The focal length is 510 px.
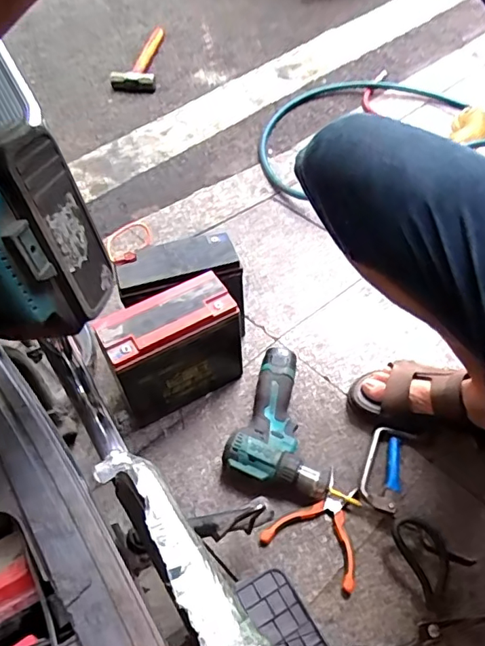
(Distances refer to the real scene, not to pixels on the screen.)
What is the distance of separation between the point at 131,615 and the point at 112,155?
1.132 meters

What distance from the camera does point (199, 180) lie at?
1.193 m

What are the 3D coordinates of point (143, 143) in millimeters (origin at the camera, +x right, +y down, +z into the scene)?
(-241, -437, 1251)

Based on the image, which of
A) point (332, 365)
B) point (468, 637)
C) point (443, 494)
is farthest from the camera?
point (332, 365)

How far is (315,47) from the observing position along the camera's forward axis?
1507 mm

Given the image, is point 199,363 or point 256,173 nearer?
point 199,363

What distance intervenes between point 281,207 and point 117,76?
0.688 m

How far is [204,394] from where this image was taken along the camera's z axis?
767 mm

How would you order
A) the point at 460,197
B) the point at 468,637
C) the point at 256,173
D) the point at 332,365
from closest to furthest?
the point at 460,197 < the point at 468,637 < the point at 332,365 < the point at 256,173

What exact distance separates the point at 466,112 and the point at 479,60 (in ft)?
1.263

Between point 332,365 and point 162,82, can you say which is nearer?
point 332,365

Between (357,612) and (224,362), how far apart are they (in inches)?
14.35

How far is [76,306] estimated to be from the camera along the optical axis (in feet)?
0.953

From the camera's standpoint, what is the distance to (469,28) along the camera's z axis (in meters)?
1.633

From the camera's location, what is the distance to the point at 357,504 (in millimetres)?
655

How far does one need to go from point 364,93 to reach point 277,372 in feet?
3.221

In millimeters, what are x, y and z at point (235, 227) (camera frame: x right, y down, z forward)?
(-15, -194, 1039)

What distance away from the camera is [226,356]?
2.422 feet

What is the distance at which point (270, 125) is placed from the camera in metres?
1.302

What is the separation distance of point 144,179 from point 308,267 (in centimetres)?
46.9

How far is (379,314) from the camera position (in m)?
0.889

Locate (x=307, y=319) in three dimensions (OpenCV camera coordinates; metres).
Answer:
(0.112, -0.005, 0.873)

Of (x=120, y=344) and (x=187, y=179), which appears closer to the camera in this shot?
(x=120, y=344)
